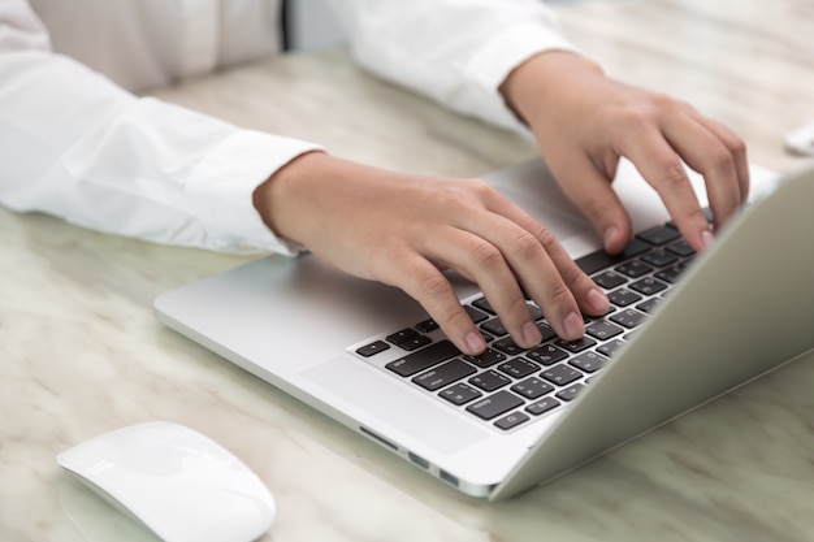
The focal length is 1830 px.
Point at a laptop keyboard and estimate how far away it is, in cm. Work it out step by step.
Pixel: (549, 363)
Edges: (421, 389), (692, 259)
Span in pixels = sqrt((692 - 421)^2 + (389 - 259)^2) = 301 px
Physical span: about 15.5 cm
Distance = focal length * physical span / span in pixels = 1830 * 15.5 / 301 = 94.2 cm
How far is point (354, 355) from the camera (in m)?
0.96
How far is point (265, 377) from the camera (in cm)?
95.6
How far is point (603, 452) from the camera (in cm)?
89.6
